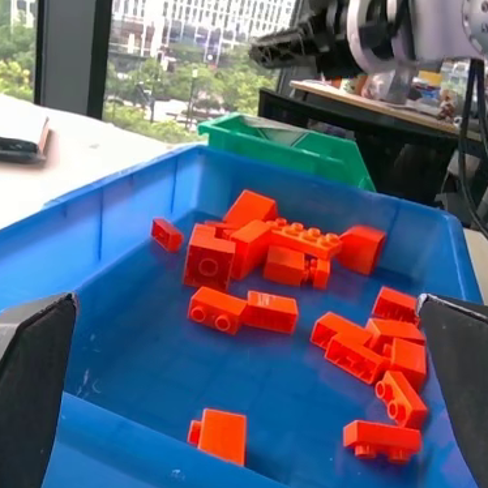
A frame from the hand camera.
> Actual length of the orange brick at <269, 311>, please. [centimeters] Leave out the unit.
3.0
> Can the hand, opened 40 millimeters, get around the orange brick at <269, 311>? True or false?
True.
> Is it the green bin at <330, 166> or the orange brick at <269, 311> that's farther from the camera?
green bin
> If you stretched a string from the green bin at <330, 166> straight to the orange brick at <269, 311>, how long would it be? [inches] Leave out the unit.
7.9
